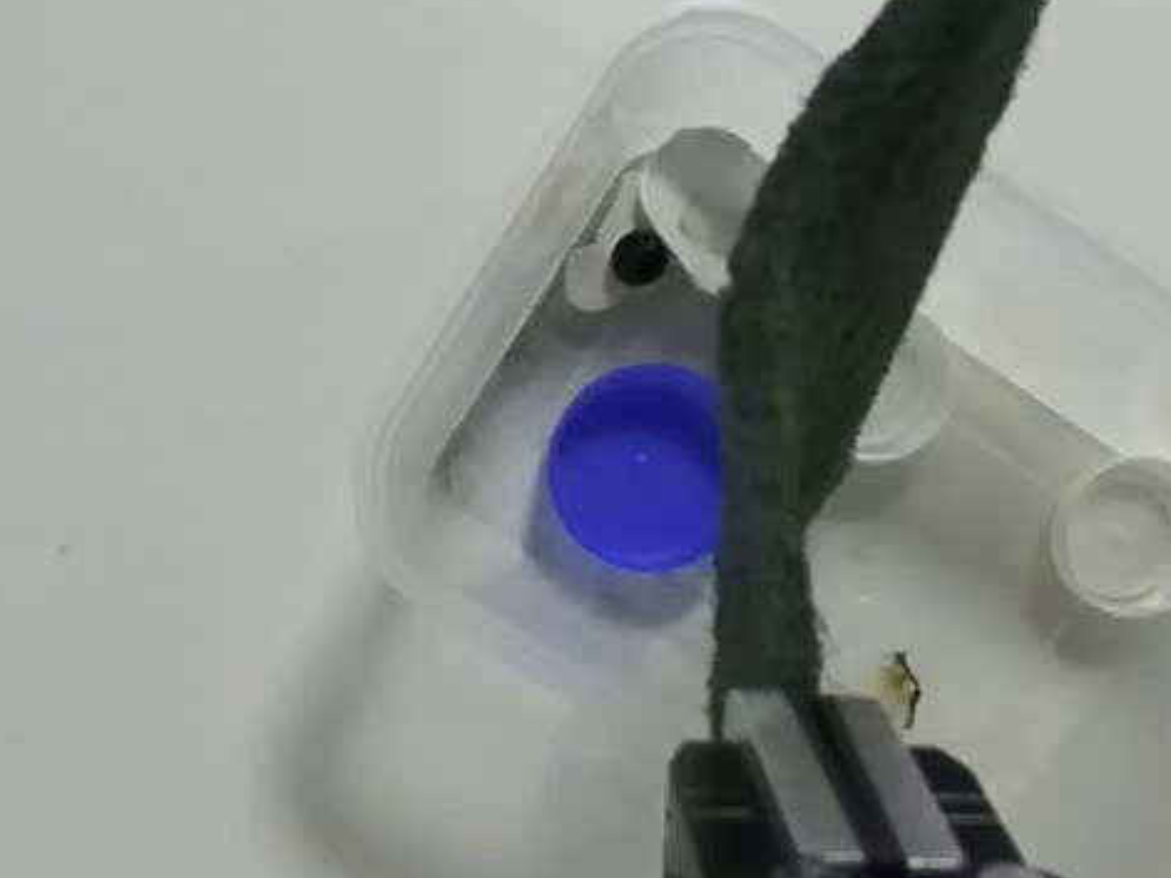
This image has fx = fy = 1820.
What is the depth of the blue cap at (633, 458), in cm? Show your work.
True size ≈ 3.8 cm
Endpoints: (633, 366), (633, 570)
Apparent size = 570 − 366 = 204 px
Depth = focal length × true size / apparent size = 1820 × 3.8 / 204 = 33.9 cm
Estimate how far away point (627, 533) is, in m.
0.342
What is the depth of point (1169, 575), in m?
0.352
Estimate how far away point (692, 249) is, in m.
0.345
